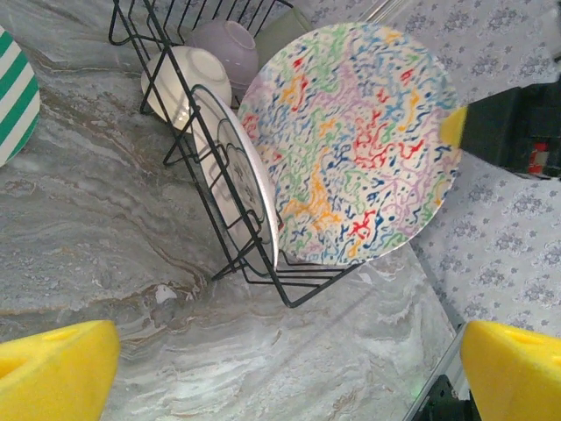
Prompt: Which way should you move, and how far in each direction, so you point directly at the squiggled plate near column 342, row 114?
Response: right: 5.4 centimetres, up: 0.9 centimetres

Prompt: What move do the gripper fingers need, in their own frame, to reach the striped plate near column 20, row 101?
Response: left: 25.3 centimetres, up: 2.7 centimetres, forward: 26.1 centimetres

